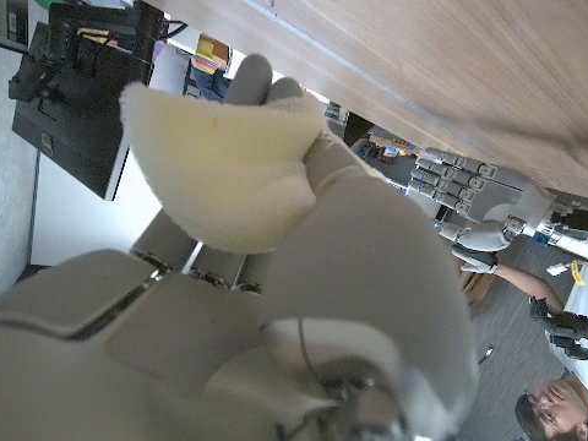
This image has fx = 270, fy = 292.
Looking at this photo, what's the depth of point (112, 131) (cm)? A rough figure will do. 76 cm from the camera.
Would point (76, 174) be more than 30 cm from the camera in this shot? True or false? True.
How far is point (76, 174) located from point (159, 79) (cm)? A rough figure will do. That's roughly 158 cm.
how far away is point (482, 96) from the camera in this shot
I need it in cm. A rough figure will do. It's 33 cm away.
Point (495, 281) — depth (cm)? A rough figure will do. It's about 173 cm away.
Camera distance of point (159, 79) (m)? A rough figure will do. Somewhere near 2.10 m.
